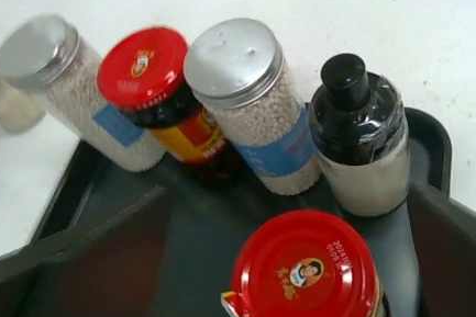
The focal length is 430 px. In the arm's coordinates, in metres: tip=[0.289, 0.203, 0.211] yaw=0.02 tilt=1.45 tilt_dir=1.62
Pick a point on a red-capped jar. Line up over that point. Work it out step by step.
Red-capped jar: pixel (306, 298)
Spot straight below the gripper: (321, 247)
Error right in the image ≈ -0.008 m
Error up in the image ≈ -0.022 m
Image right, in the arm's axes = (cos(yaw), sin(yaw)) = (cos(0.02), sin(0.02)) = (1.000, 0.020)
Image up, in the arm's axes = (-sin(yaw), cos(yaw)) = (-0.020, 1.000)
Move = error right · image right + error up · image up = -0.008 · (1.000, 0.020) + (-0.022) · (-0.020, 1.000) = (-0.008, -0.022) m
Target = tip + move = (0.289, 0.203) + (-0.008, -0.022) = (0.281, 0.181) m
Length of the move = √((-0.008)² + (-0.022)²) = 0.023 m
Lined up before moving (within 0.02 m)? 0.023 ≥ 0.02, so no
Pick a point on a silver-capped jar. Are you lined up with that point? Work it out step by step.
Silver-capped jar: pixel (238, 74)
Spot straight below the gripper: (321, 247)
Error right in the image ≈ -0.041 m
Error up in the image ≈ 0.098 m
Image right, in the arm's axes = (cos(yaw), sin(yaw)) = (cos(0.02), sin(0.02)) = (1.000, 0.020)
Image up, in the arm's axes = (-sin(yaw), cos(yaw)) = (-0.020, 1.000)
Move = error right · image right + error up · image up = -0.041 · (1.000, 0.020) + 0.098 · (-0.020, 1.000) = (-0.043, 0.097) m
Target = tip + move = (0.289, 0.203) + (-0.043, 0.097) = (0.246, 0.300) m
Length of the move = √((-0.043)² + 0.097²) = 0.106 m
Lined up (within 0.02 m)? 0.106 ≥ 0.02, so no
